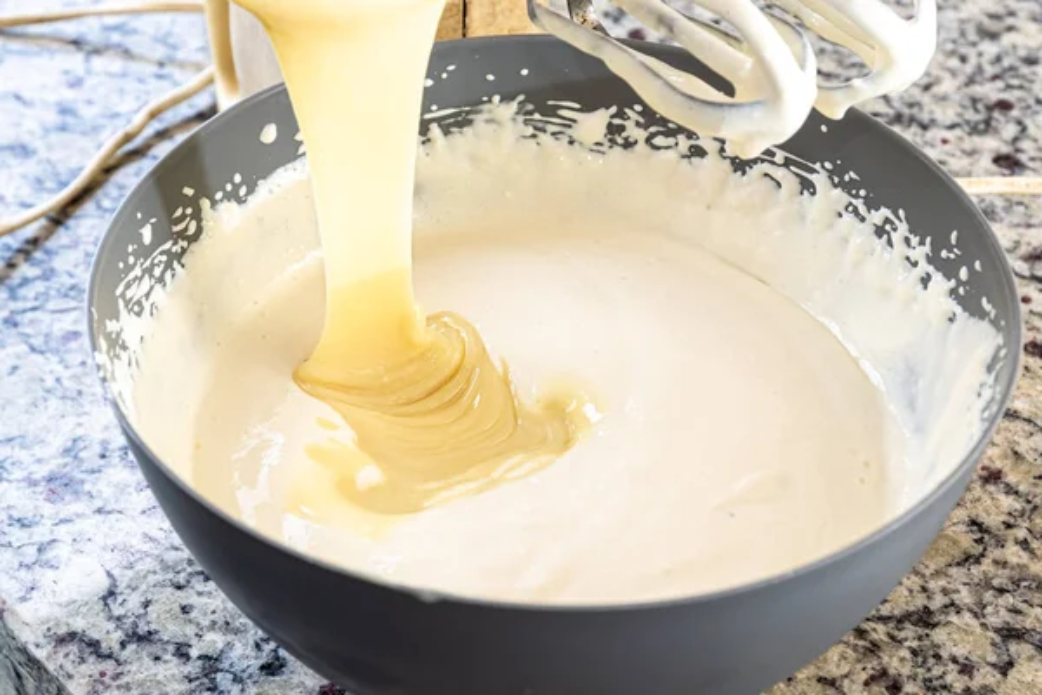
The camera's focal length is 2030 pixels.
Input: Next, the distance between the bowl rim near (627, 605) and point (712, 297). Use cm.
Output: 27.0 cm
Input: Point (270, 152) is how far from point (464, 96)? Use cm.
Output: 7.7 cm
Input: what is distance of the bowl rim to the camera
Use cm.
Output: 51.3 cm
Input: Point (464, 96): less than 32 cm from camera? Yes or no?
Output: no
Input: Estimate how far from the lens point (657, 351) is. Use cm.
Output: 73.5 cm
